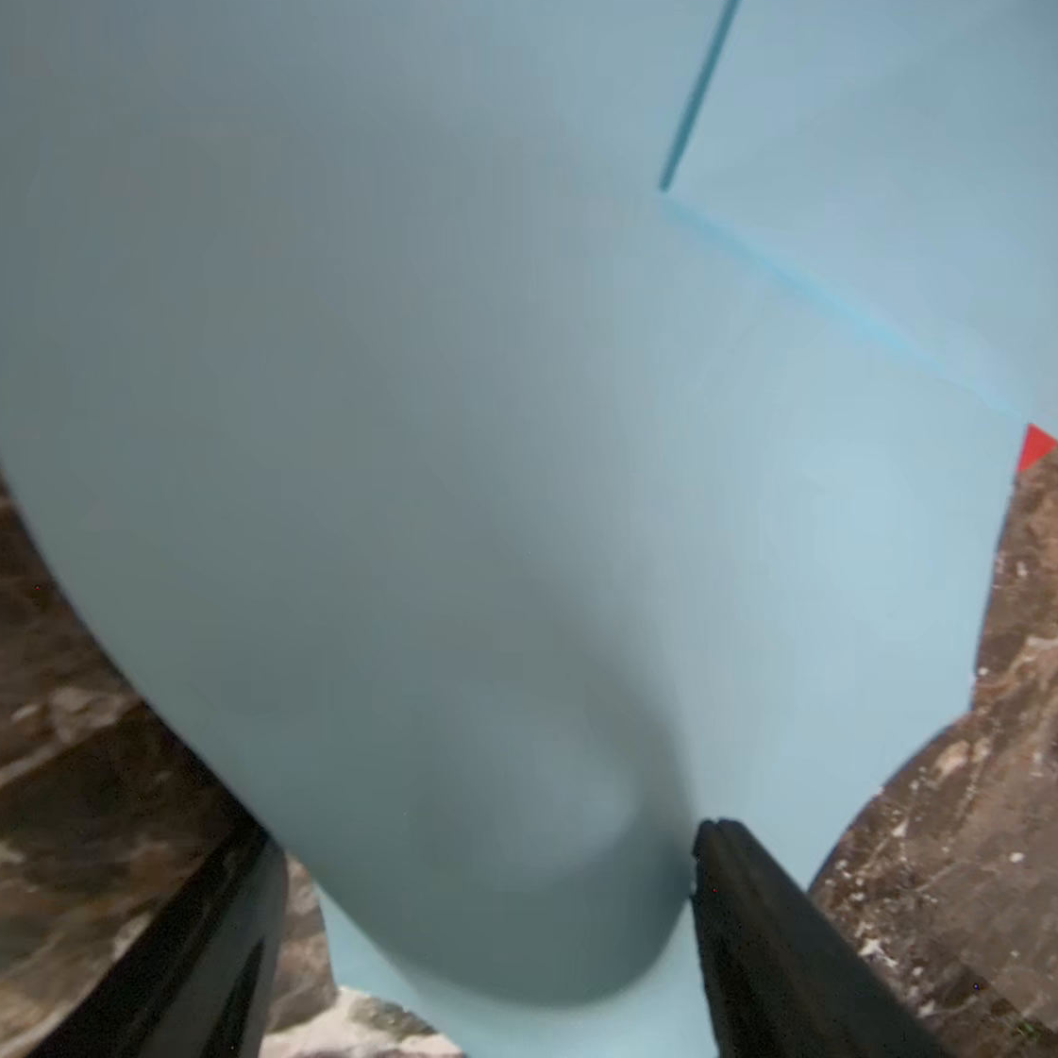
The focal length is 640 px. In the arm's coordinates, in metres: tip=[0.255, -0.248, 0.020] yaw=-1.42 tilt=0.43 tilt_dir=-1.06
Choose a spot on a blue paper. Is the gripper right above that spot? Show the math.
Blue paper: at (1005, 143)
Where the gripper would land: (454, 786)
Gap right in the image ≈ 0.090 m
Gap up in the image ≈ 0.095 m
Image right, in the arm's axes = (cos(yaw), sin(yaw)) = (cos(-1.42), sin(-1.42)) = (0.150, -0.989)
Image up, in the arm's axes = (-sin(yaw), cos(yaw)) = (0.989, 0.150)
Move = gap right × image right + gap up × image up = 0.090 × (0.150, -0.989) + 0.095 × (0.989, 0.150) = (0.107, -0.075) m
Target = tip + move = (0.255, -0.248) + (0.107, -0.075) = (0.362, -0.323) m
Distance to move = √(0.107² + (-0.075)²) = 0.131 m
Lined up (within 0.02 m)? 0.131 ≥ 0.02, so no
